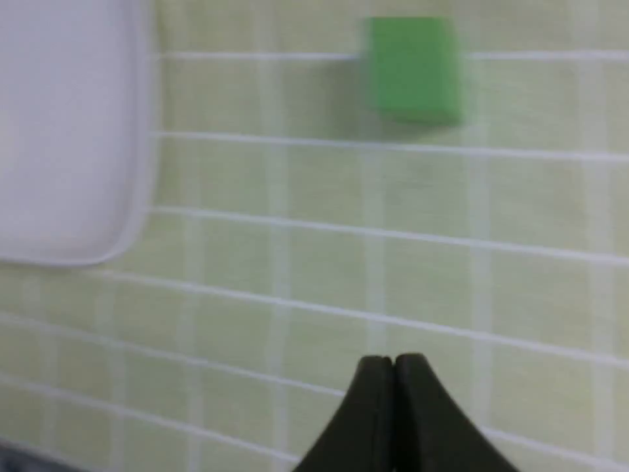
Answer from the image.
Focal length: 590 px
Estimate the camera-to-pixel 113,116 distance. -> 31.3 cm
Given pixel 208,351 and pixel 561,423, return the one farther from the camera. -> pixel 208,351
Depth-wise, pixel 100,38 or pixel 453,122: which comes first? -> pixel 453,122
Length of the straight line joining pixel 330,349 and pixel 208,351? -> 6.6 cm
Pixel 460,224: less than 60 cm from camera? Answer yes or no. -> yes
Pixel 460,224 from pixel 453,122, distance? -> 4.4 cm
